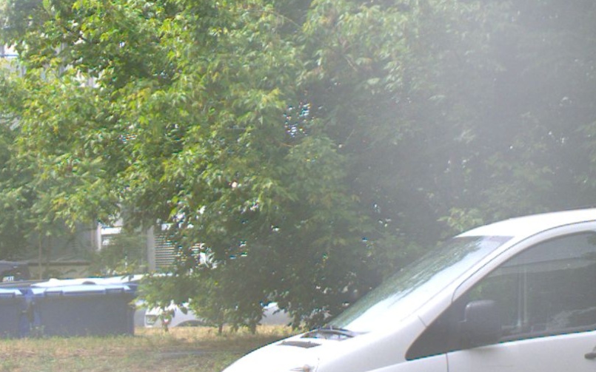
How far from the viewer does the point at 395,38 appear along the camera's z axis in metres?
21.7

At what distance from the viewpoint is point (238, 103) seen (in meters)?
22.5

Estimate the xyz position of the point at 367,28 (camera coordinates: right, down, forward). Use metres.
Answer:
(0.59, -1.33, 21.64)

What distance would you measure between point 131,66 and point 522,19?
19.4 feet

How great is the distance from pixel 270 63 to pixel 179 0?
3.48 metres

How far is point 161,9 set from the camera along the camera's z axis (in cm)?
2422

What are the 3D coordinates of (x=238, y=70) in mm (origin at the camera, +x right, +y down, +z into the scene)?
(-519, -998, 22038)

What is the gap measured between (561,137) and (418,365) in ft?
27.0

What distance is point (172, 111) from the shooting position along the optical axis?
22.0 m

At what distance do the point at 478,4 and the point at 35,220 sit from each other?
48.8 metres

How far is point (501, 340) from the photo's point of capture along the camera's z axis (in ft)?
47.6

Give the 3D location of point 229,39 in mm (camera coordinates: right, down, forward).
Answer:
(-597, -1267, 22162)

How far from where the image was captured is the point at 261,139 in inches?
893

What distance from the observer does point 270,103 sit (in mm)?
21942

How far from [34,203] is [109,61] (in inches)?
1730

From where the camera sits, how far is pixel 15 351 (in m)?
24.3

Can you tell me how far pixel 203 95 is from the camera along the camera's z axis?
2195cm
